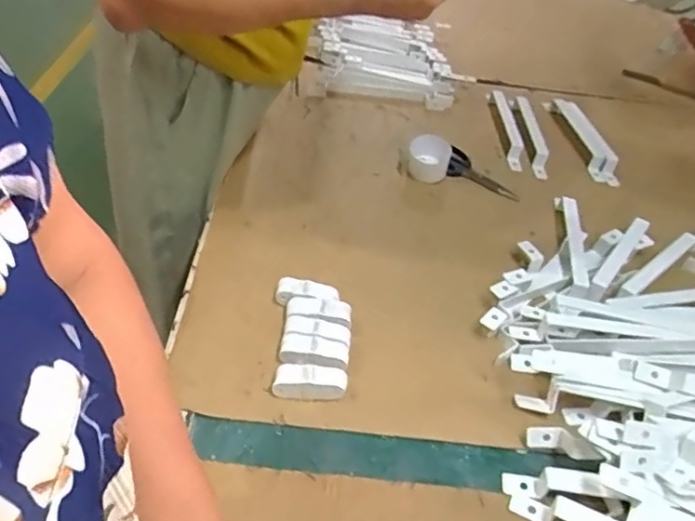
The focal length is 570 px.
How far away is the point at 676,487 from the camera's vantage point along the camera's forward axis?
0.545 m

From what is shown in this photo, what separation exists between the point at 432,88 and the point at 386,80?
10.8cm

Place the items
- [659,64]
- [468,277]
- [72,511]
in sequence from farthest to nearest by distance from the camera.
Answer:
[659,64]
[468,277]
[72,511]

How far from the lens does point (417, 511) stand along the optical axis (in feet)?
1.792

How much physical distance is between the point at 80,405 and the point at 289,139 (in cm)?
86.7

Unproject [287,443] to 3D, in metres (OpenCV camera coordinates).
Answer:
(-0.062, 0.187, 0.585)

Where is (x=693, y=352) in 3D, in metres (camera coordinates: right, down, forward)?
(0.393, 0.104, 0.676)

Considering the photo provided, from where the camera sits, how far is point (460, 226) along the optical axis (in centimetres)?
89.6

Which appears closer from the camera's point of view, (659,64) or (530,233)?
(530,233)

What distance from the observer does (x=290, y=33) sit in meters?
0.770

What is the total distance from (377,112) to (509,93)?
0.969 ft

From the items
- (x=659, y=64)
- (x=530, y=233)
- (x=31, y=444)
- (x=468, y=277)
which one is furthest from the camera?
(x=659, y=64)

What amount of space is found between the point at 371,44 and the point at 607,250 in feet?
2.507

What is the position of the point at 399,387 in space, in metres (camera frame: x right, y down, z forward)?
(0.059, 0.145, 0.662)

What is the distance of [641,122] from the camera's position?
1118mm

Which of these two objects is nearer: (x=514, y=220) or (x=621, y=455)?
(x=621, y=455)

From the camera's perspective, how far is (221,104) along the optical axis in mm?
752

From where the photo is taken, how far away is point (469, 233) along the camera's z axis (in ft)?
2.894

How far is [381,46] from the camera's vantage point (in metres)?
1.336

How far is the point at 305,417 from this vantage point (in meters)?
0.604

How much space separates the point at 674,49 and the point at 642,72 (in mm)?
126

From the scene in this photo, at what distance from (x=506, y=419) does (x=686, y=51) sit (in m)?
0.949

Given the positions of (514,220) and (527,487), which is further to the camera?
(514,220)
